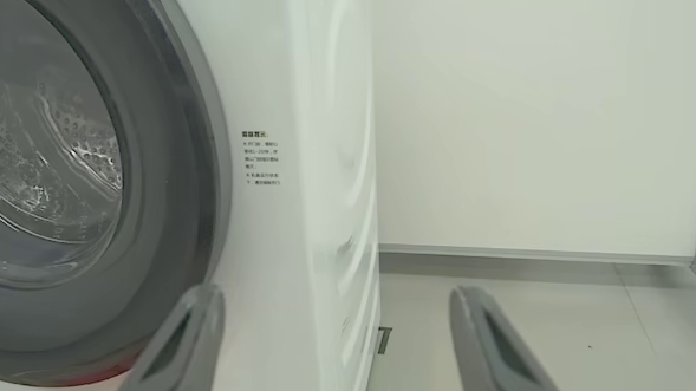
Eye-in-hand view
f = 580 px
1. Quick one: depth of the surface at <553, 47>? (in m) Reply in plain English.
The z-distance from the camera to the surface at <553, 47> is 1.034 meters.
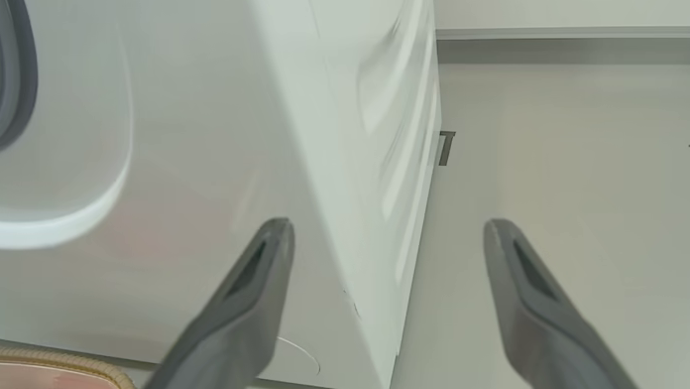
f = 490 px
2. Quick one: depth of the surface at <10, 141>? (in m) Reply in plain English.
The z-distance from the camera to the surface at <10, 141> is 0.339 meters.
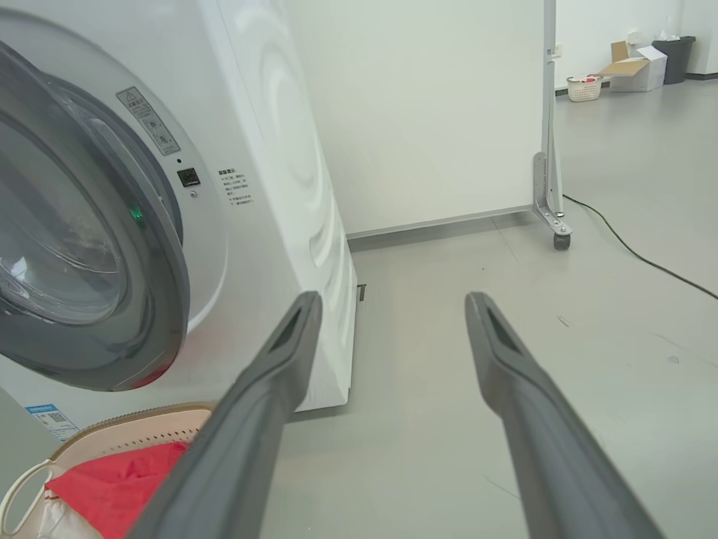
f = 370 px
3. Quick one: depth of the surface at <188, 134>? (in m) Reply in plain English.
The z-distance from the camera to the surface at <188, 134> is 0.442 meters.
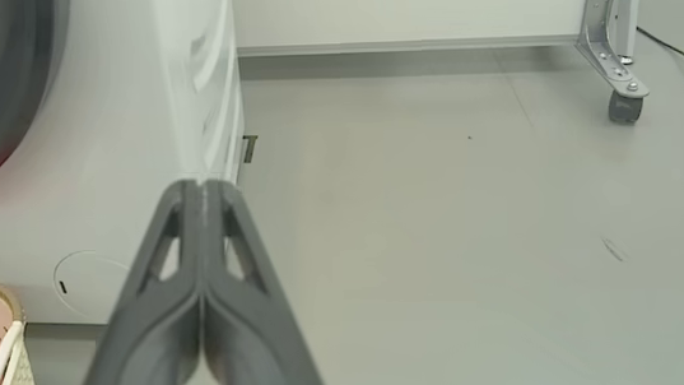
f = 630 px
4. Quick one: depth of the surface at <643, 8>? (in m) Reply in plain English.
The z-distance from the camera to the surface at <643, 8> is 1.530 meters.
